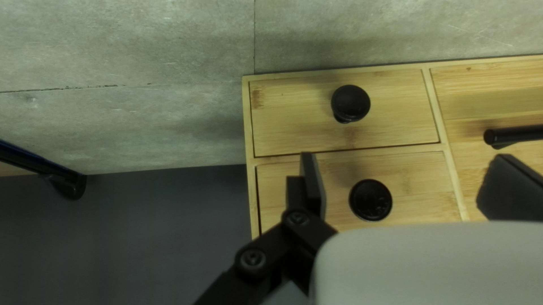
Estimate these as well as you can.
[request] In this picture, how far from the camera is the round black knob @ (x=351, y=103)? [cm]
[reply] Depth: 23.3 cm.
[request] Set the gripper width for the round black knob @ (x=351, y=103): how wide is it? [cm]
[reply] Probably around 3.1 cm.
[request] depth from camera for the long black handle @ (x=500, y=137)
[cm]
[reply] It's roughly 22.5 cm from the lens.
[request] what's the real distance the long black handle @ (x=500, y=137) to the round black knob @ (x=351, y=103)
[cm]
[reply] About 11.2 cm apart.
